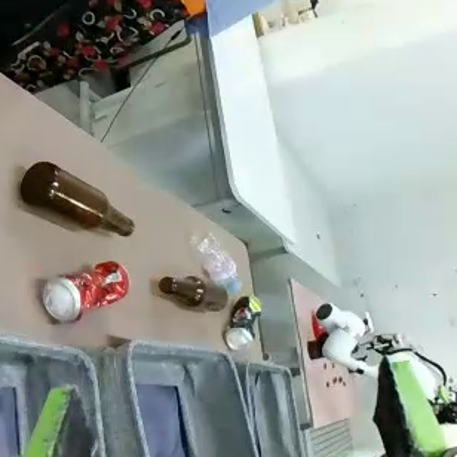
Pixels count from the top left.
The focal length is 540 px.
The camera depth at the red can is 564 mm.
Looking through the camera, the brown bottle located at (48, 186) is about 570 mm away.
A straight line from the red can located at (70, 296) to the brown bottle located at (48, 186) would be 122 mm long.
For the brown bottle located at (48, 186), the width is 44 mm.
